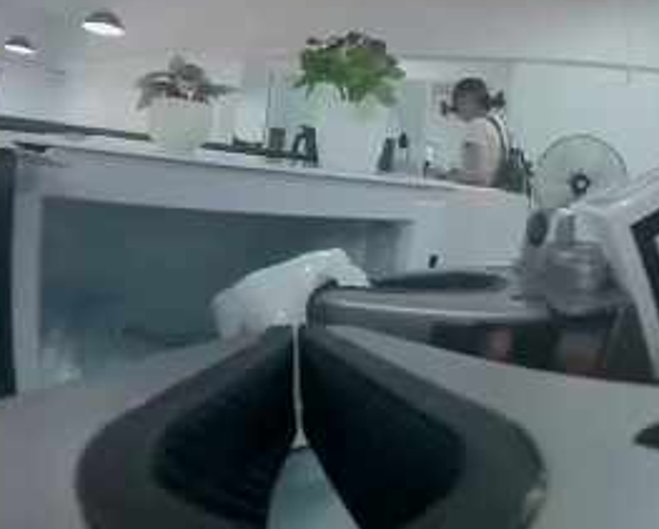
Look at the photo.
If you measured straight from the cup @ x=281, y=292 to the spot at pixel x=46, y=58 with a ruler, what would you get in centimeters? Leave out the unit.
633
The spot at pixel x=595, y=56 — depth in centimeters? Leave out the unit.
276
In this picture, how far from the camera is the cup @ x=281, y=292 in centimeters? Leave out the unit.
21
Quick check: how far is the spot at pixel x=412, y=329 from the spot at pixel x=595, y=56 in centimeters? Leave out the unit.
398
Which lies at a shorter distance from the camera: the spot at pixel x=514, y=76 or the spot at pixel x=196, y=3?
spot at pixel x=514, y=76
The spot at pixel x=339, y=124 vs the spot at pixel x=46, y=58: is the first one farther from the camera? Answer yes or no.
no
